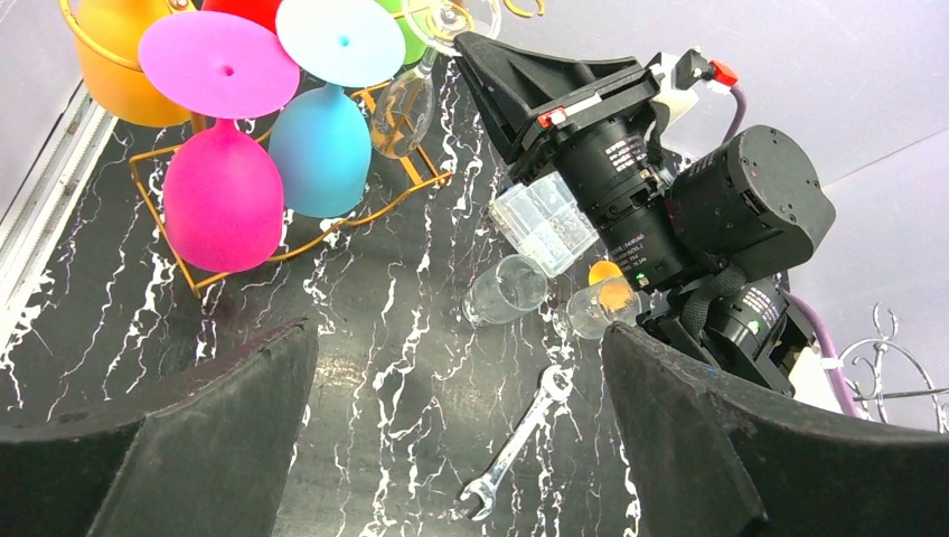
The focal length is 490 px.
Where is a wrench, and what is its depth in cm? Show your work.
Pixel: (555, 388)
Edge pixels: (479, 497), (563, 370)
Span in the image = sqrt((563 - 479)^2 + (497 - 370)^2) = 152 px
True span: about 19.9 cm
Distance from the camera = focal length * true span / span in the image = 490 * 19.9 / 152 = 64.2 cm
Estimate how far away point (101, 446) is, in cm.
6.2
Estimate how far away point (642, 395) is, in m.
0.118
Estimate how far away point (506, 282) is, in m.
0.610
